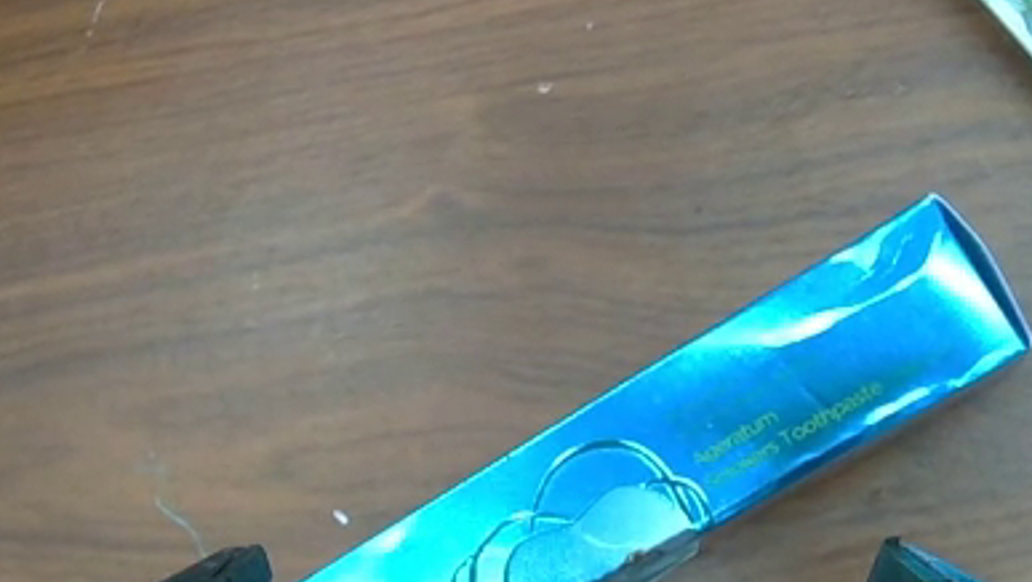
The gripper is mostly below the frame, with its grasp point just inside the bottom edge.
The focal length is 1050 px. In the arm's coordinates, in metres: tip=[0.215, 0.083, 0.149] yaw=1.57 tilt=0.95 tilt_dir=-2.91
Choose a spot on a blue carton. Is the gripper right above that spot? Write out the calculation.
Blue carton: at (908, 316)
Going straight down, the gripper lands at: (697, 534)
Error right in the image: about 0.047 m
Error up in the image: about 0.047 m
Image right, in the arm's axes = (cos(yaw), sin(yaw)) = (cos(1.57), sin(1.57)) = (0.001, 1.000)
Image up, in the arm's axes = (-sin(yaw), cos(yaw)) = (-1.000, 0.001)
Move = error right * image right + error up * image up = 0.047 * (0.001, 1.000) + 0.047 * (-1.000, 0.001) = (-0.047, 0.047) m
New position = tip + move = (0.215, 0.083) + (-0.047, 0.047) = (0.168, 0.130) m
Length of the move = sqrt((-0.047)^2 + 0.047^2) = 0.066 m
Lined up (within 0.02 m)? 0.066 >= 0.02, so no
